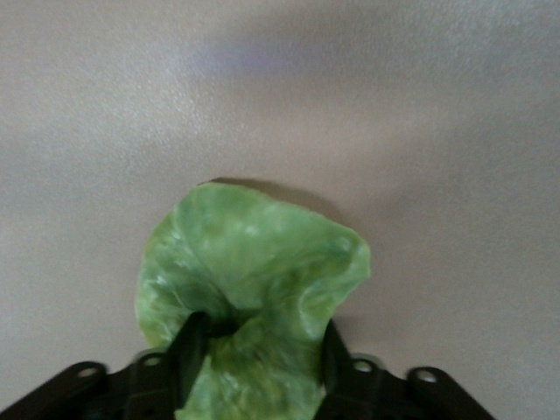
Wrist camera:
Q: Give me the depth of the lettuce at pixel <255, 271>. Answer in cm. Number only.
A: 12.5
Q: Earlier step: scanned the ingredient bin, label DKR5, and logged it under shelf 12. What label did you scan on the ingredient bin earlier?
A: DKR5
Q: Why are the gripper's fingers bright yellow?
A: They aren't yellow; the gripper's fingers are black.
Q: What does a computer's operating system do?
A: It manages the computer's hardware and lets other programs run on it.
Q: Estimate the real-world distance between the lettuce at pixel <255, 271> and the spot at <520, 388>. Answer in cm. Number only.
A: 13.5
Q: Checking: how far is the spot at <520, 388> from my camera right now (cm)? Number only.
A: 15.4
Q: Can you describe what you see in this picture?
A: A crinkled green leaf that looks like lettuce is between two black gripper fingers, with a plain greyish-beige surface behind it.
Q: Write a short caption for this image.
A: Leafy green in the gripper
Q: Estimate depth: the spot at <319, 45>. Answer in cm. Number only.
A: 10.7
